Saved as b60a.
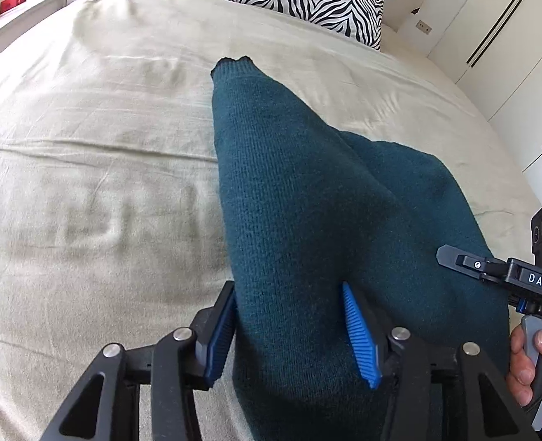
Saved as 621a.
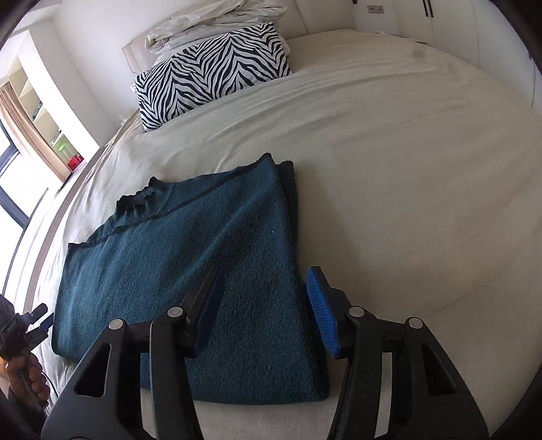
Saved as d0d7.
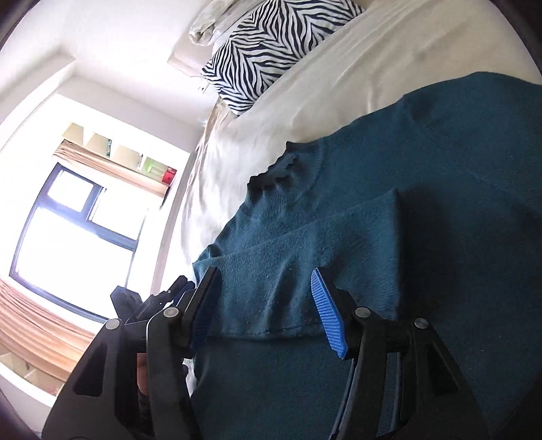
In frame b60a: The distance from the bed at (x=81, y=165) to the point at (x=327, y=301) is 179 mm.
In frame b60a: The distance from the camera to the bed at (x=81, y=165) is 140 mm.
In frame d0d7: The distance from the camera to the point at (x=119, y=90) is 1601 mm.
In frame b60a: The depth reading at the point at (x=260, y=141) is 128 mm.
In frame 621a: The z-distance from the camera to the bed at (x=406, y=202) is 175 mm.
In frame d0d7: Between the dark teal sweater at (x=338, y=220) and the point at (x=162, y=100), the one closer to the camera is the dark teal sweater at (x=338, y=220).
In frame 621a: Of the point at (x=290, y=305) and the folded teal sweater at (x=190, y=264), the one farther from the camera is the folded teal sweater at (x=190, y=264).
